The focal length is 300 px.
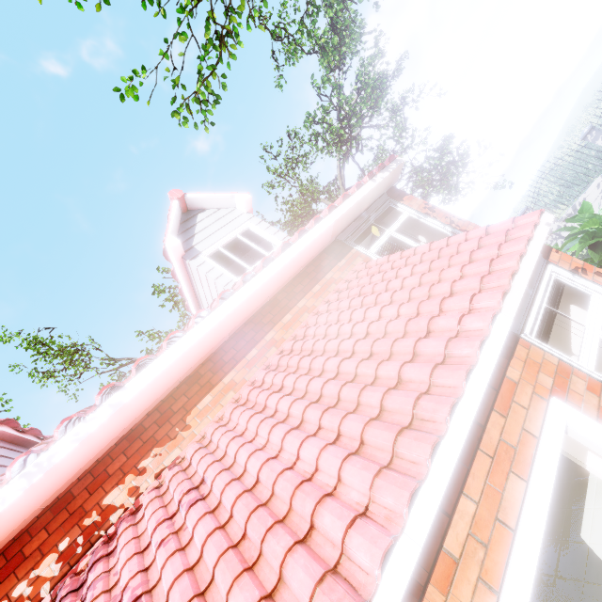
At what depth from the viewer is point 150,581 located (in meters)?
2.52

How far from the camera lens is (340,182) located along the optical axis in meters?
16.6

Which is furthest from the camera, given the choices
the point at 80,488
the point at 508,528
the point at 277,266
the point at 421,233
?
the point at 421,233

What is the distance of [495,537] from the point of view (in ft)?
6.53

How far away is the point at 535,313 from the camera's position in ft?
10.2

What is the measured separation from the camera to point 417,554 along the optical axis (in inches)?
66.5

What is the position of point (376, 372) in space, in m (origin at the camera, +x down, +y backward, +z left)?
(0.71, -2.98, -0.75)

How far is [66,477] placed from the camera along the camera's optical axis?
11.8 feet

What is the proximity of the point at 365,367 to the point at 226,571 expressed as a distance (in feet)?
6.49

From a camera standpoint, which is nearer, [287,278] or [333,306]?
[333,306]

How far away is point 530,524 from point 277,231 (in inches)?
234

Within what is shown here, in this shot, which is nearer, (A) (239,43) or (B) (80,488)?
(B) (80,488)

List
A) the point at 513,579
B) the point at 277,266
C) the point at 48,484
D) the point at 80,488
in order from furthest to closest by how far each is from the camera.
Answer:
the point at 277,266, the point at 80,488, the point at 48,484, the point at 513,579

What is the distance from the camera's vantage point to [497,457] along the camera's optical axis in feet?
7.48

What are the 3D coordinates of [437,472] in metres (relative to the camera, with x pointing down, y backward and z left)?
(1.11, -1.94, -0.88)

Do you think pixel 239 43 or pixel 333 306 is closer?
pixel 333 306

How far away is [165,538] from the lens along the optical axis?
109 inches

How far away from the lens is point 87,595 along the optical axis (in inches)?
109

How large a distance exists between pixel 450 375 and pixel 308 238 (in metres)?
3.95

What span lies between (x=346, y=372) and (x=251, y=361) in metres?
2.02

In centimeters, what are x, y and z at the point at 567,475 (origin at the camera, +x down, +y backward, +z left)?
(301, -519, -460)

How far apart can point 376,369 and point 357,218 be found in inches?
193

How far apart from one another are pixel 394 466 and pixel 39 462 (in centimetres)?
380
